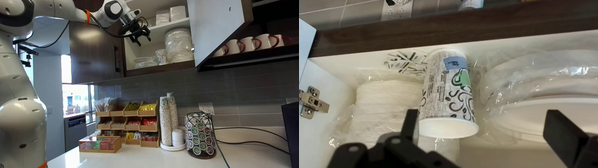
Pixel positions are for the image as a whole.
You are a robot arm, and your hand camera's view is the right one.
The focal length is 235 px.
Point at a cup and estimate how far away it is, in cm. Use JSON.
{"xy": [447, 91], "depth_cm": 30.3}
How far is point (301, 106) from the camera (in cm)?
39.3
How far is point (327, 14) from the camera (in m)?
0.963
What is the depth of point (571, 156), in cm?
12.8
